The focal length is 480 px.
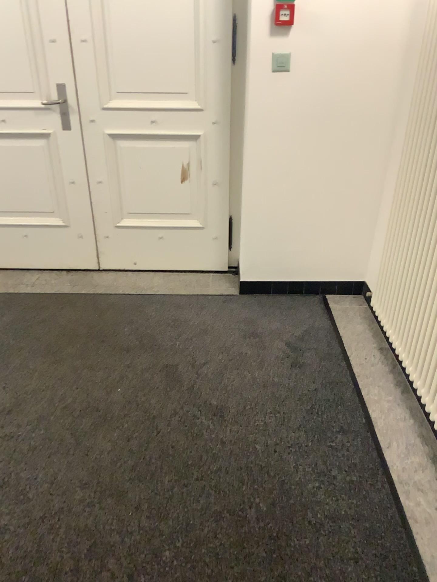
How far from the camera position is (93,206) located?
9.86 ft

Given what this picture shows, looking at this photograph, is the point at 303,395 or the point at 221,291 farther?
the point at 221,291

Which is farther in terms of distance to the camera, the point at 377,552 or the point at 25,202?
the point at 25,202

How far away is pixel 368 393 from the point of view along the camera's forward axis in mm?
2150

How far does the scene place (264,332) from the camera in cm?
260

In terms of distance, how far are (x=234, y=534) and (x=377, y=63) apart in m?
2.16

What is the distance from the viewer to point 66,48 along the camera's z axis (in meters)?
2.59

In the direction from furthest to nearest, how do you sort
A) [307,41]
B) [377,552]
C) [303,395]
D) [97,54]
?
[97,54]
[307,41]
[303,395]
[377,552]

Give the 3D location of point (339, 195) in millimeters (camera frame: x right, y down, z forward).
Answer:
(669, -491, 2662)

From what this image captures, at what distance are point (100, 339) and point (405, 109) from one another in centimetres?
181

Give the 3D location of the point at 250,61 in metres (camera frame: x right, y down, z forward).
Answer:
(0.16, -1.09, 2.35)

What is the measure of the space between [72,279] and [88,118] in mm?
1006

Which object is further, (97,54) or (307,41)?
(97,54)

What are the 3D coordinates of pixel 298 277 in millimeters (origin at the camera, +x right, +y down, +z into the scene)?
(489, -44, 2938)

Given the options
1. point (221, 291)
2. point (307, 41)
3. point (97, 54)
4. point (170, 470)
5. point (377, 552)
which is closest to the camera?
point (377, 552)

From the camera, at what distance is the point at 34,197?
2.99 m

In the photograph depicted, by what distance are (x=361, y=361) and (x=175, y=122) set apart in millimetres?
1652

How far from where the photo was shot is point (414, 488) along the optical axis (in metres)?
1.71

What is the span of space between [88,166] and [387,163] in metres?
1.69

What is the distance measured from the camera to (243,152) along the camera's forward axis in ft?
8.44

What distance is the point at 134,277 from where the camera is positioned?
3.14m

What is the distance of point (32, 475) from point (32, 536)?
9.9 inches

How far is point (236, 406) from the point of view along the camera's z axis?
2.08 m
